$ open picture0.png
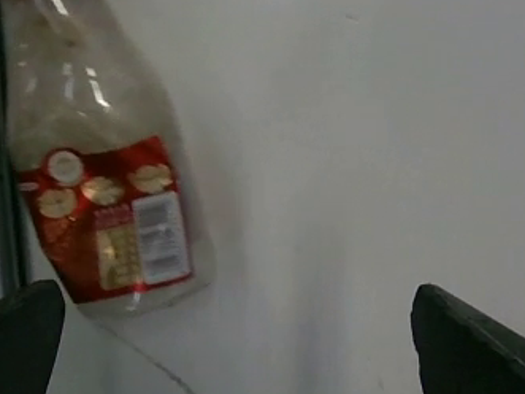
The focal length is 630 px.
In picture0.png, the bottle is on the left.
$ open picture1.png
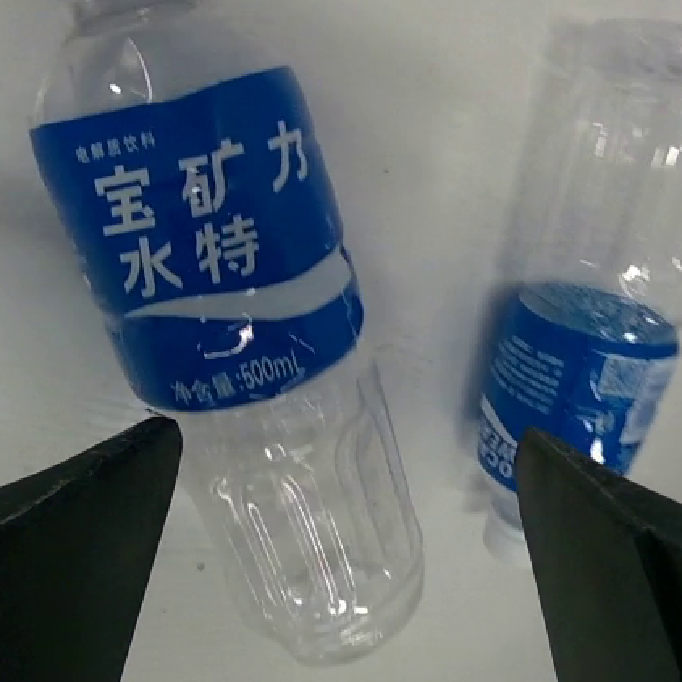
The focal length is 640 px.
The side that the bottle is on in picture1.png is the left.
